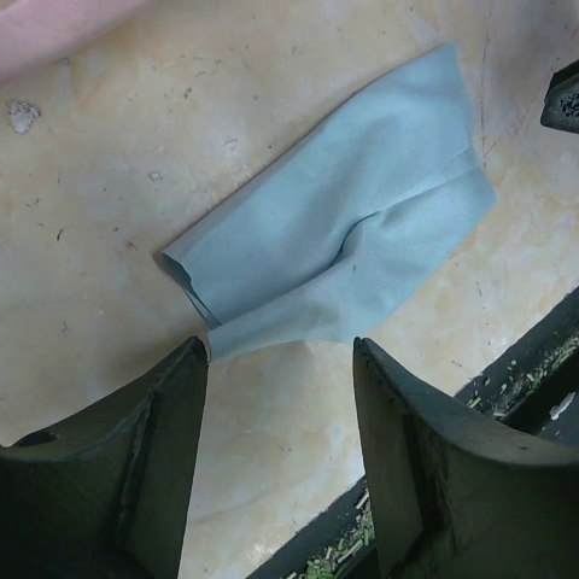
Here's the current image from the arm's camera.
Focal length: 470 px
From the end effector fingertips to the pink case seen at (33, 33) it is 10.3 centimeters.
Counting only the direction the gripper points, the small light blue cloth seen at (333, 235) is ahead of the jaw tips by 4.0 centimeters.
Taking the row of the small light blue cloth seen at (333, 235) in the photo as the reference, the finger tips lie below it.
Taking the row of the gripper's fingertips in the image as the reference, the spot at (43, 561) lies below it.
